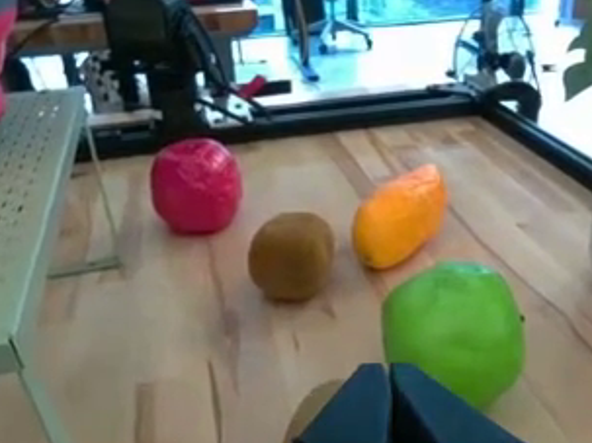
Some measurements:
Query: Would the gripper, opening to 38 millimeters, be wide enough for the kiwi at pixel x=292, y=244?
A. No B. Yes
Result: A. No
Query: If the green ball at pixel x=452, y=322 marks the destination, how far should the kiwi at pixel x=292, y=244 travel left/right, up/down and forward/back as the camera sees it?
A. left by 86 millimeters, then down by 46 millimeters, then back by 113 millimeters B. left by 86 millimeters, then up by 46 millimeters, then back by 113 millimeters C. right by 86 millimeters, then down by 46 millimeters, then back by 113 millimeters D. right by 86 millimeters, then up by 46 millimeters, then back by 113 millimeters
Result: C. right by 86 millimeters, then down by 46 millimeters, then back by 113 millimeters
